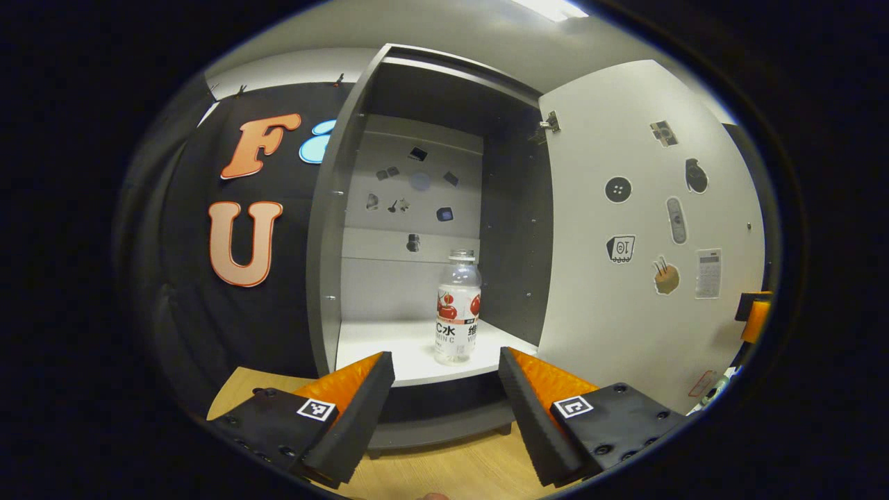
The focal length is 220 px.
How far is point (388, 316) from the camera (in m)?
0.518
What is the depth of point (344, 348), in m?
0.320
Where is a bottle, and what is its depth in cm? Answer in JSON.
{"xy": [458, 303], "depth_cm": 30.3}
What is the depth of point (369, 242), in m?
0.495
